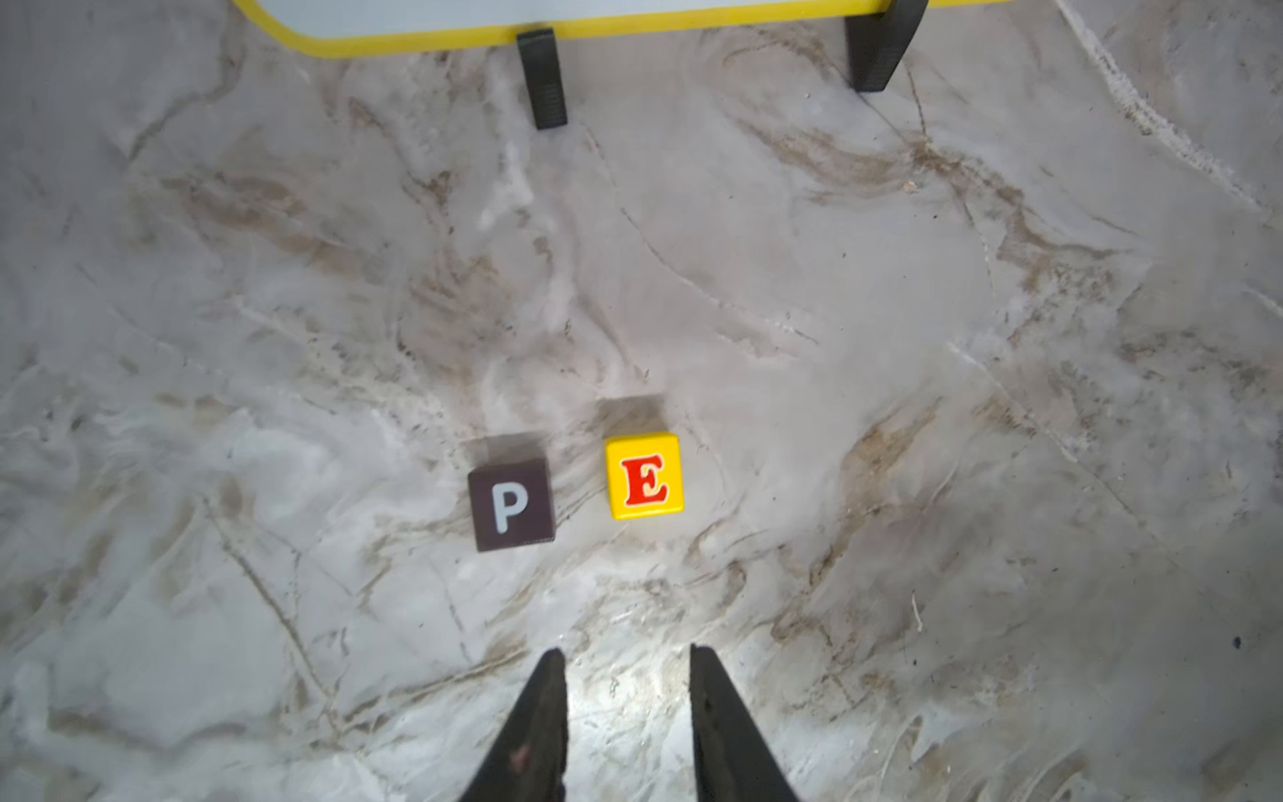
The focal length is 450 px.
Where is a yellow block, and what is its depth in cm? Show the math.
Position in the image: (643, 460)
Opposite edges: (640, 436), (648, 515)
Size in pixels = sqrt((648 - 640)^2 + (515 - 436)^2) = 79 px
Real size ≈ 2.9 cm
Distance from the camera = focal length * real size / size in pixels = 450 * 2.9 / 79 = 16.5 cm
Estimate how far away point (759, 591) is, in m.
0.203
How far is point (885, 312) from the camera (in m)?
0.202
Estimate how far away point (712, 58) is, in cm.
18.7
